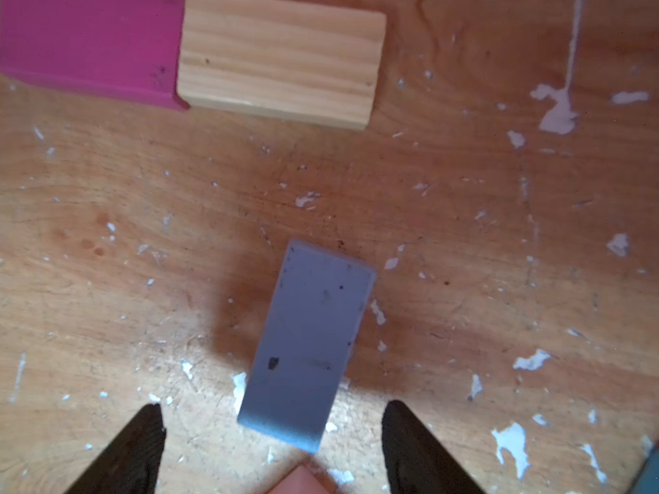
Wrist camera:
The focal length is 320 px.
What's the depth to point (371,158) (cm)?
The camera is 11.5 cm from point (371,158).

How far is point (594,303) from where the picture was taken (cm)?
12.7 cm from the camera.

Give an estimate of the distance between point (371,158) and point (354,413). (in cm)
Roughly 8.7 cm in a straight line.

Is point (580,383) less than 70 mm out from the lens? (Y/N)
N

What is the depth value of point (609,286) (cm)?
About 12.7 cm from the camera.

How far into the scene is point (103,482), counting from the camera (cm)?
It's roughly 6.0 cm from the lens.

